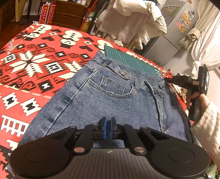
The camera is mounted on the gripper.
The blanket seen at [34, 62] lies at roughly 172 mm from the camera.
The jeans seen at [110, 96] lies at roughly 202 mm from the camera.
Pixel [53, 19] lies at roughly 1067 mm from the camera.
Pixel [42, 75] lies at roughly 167 mm from the camera.
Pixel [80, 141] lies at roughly 70 mm from the camera.
